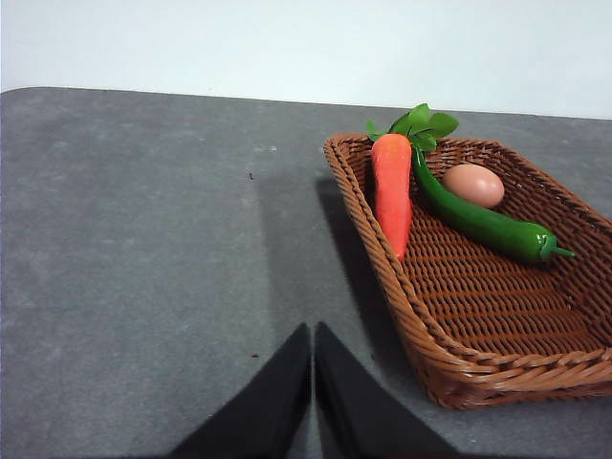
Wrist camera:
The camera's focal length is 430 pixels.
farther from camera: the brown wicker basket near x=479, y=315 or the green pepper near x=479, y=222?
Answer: The green pepper.
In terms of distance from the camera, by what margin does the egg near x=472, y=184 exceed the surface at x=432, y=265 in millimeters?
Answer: Approx. 66 mm.
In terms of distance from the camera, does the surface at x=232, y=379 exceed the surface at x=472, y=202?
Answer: No.
